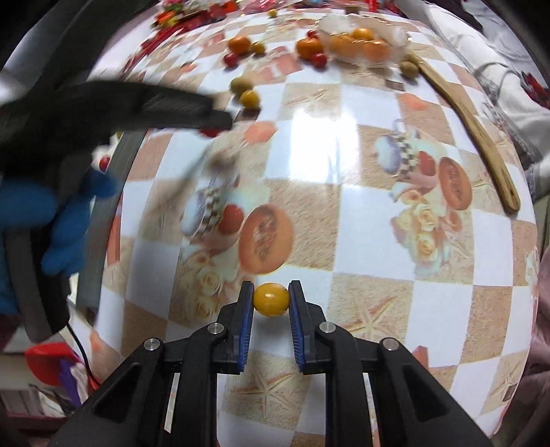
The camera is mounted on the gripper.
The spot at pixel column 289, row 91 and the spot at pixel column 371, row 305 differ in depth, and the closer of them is the spot at pixel column 371, row 305.
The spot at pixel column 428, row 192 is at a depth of 14 cm.
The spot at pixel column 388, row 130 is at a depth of 16 cm.
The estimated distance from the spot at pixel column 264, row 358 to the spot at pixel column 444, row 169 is 22 cm.
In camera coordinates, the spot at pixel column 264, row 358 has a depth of 14 cm.
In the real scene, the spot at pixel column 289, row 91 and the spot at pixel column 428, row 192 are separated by 17 cm, point to point.
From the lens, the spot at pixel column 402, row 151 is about 15 cm away.
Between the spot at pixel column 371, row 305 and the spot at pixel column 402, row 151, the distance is 13 cm.
